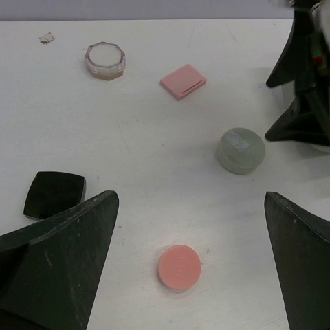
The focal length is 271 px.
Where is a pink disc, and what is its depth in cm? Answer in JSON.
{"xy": [179, 267], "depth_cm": 34.3}
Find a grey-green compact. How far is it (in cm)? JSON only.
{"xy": [240, 150], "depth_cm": 43.2}
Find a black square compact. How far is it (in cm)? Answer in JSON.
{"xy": [54, 194], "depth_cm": 35.2}
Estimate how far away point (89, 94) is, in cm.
45.9
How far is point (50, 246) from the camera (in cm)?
8.5
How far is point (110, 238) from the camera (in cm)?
14.2
